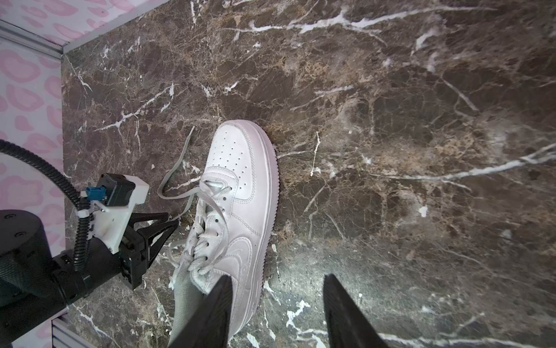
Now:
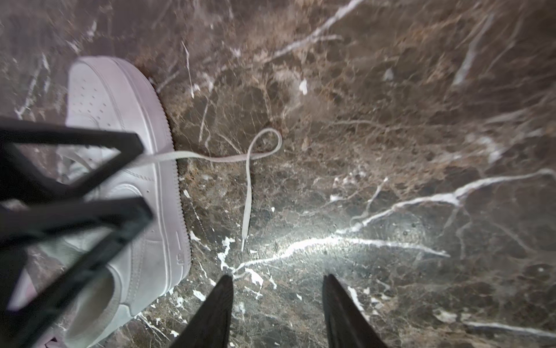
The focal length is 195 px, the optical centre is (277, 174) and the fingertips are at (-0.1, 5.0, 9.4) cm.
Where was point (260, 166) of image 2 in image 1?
[359, 254]
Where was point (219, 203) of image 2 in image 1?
[305, 269]
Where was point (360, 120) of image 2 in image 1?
[470, 257]
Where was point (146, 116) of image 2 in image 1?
[270, 179]
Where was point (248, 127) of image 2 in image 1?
[358, 220]
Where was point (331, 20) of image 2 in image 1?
[464, 173]
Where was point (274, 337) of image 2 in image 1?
out of view
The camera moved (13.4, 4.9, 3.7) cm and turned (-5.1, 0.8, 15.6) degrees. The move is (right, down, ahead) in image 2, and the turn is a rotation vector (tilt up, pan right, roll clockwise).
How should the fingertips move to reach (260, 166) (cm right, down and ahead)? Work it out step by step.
In image 1: (359, 254)
Lens distortion: small
Without the rotation = (359, 254) rotated by (5.1, -0.8, -15.6) degrees = (369, 211)
Shift in x = 369 - 260 = 109 px
Pixels from centre = 369 - 277 = 92 px
Depth = (focal length × move right - pixels from centre × move ahead) / shift = (195 × 13.4 - 92 × 3.7) / 109 = (2613 - 340.4) / 109 = 2272.6 / 109 = 20.8 cm
Right of the camera = (x - centre x) × depth / focal length = (260 - 277) × 20.8 / 195 = -1.8 cm
Down from the camera = (y - centre y) × depth / focal length = (166 - 174) × 20.8 / 195 = -0.9 cm
Offset = (right, down, depth) - fingertips = (-1.8, -0.9, 20.8) - (-0.1, 5.0, 9.4) = (-1.7, -5.9, 11.4) cm
Would closing now pinch that exact spot? no
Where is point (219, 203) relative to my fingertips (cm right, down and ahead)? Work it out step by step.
In image 1: (305, 269)
Lens distortion: small
Without the rotation = (305, 269) rotated by (5.1, -0.8, -15.6) degrees = (323, 238)
Shift in x = 323 - 219 = 104 px
Pixels from centre = 323 - 277 = 46 px
Depth = (focal length × move right - pixels from centre × move ahead) / shift = (195 × 13.4 - 46 × 3.7) / 104 = (2613 - 170.2) / 104 = 2442.8 / 104 = 23.5 cm
Right of the camera ≈ -7.0 cm
Down from the camera ≈ 3.3 cm
Offset = (right, down, depth) - fingertips = (-7.0, 3.3, 23.5) - (-0.1, 5.0, 9.4) = (-6.9, -1.7, 14.1) cm
Would closing now pinch that exact spot? no
